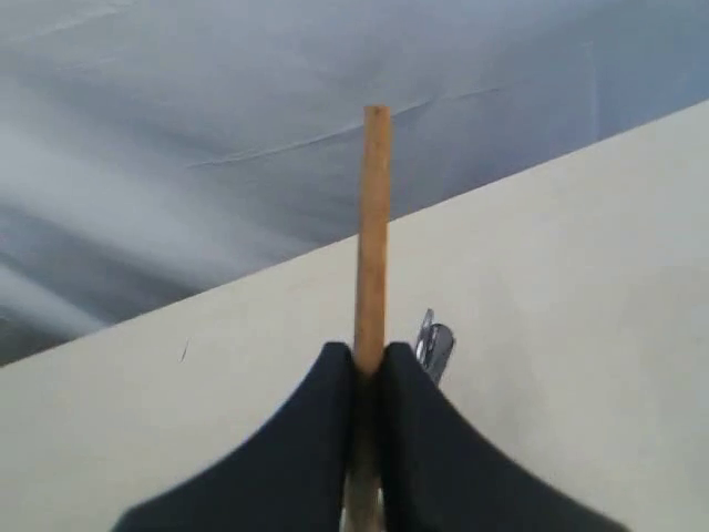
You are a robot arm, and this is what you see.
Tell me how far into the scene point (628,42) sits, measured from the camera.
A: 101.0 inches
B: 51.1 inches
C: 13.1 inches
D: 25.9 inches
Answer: D
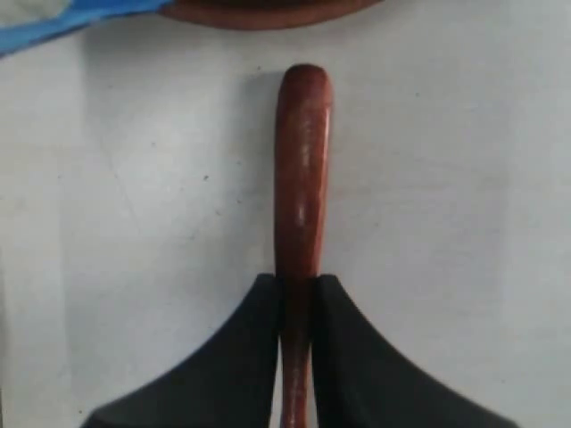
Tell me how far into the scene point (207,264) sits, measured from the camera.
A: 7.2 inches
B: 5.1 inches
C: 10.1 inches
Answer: B
